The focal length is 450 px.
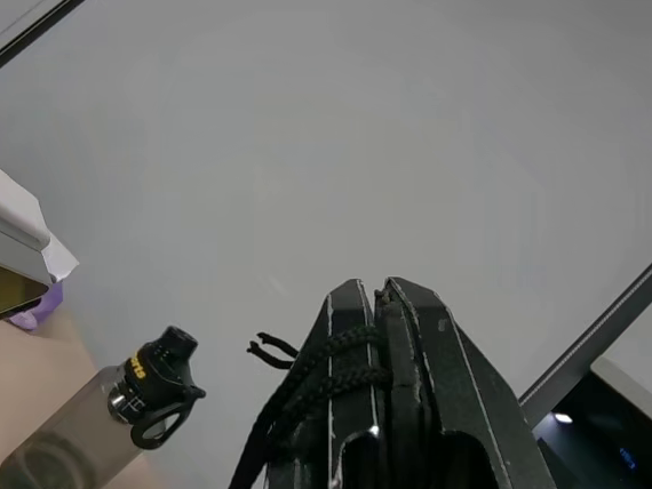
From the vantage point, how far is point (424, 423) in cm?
6.1

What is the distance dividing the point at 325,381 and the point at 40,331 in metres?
0.664

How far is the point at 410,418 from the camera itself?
6.1 centimetres

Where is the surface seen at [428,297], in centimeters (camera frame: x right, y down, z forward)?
(1.9, 1.0, 8.5)

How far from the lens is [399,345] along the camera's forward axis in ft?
0.230

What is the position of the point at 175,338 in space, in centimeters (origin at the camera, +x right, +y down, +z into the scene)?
(-12.2, 7.7, 36.3)

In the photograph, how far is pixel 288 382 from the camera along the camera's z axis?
0.228ft

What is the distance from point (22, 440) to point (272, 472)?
472mm

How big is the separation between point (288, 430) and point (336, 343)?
0.60 inches

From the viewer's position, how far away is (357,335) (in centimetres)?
7.0

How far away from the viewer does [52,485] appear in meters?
0.345

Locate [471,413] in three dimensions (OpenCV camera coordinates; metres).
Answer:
(0.019, 0.022, 0.060)

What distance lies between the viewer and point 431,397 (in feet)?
0.205

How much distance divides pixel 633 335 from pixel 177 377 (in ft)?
2.227

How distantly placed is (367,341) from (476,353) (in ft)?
0.057

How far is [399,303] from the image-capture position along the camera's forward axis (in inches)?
3.27

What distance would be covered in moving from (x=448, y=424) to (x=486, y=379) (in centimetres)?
1.2

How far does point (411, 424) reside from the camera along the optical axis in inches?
2.38
